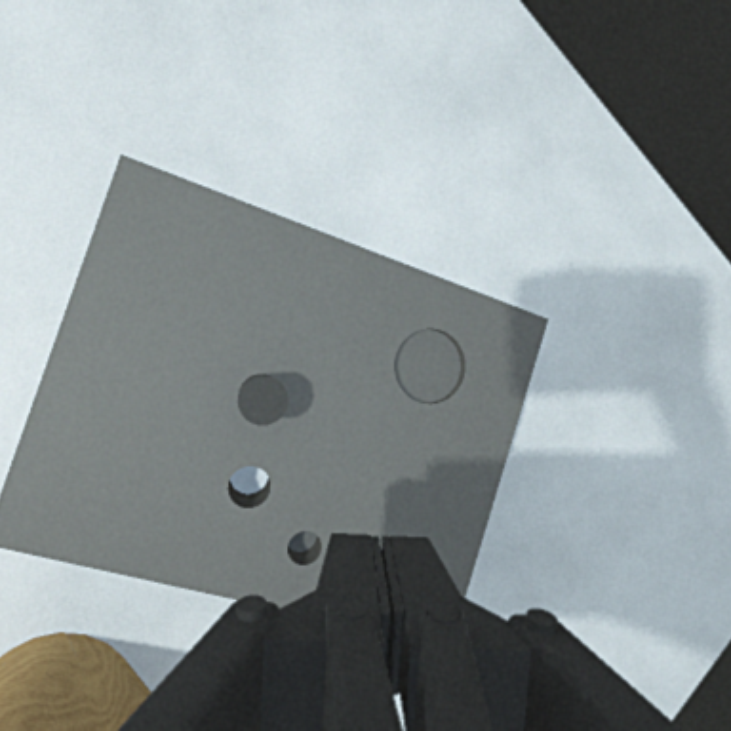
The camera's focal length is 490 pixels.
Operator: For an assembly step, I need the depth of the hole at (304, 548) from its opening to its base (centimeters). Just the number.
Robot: 1.1
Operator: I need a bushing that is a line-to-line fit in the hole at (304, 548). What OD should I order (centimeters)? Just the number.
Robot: 1.1
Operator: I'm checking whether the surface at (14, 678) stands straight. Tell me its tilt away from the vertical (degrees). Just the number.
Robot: 0
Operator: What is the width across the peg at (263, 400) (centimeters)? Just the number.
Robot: 1.4
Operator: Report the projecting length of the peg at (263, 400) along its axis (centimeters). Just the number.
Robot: 1.6
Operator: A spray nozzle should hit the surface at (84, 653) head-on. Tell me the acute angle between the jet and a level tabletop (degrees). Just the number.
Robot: 0
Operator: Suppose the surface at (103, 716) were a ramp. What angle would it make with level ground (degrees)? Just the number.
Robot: 90
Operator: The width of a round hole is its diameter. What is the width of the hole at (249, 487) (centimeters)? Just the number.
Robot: 1.3
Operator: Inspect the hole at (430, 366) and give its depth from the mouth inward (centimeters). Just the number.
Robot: 0.4
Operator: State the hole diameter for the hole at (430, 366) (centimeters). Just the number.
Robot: 2.5
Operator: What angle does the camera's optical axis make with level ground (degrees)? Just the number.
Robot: 76
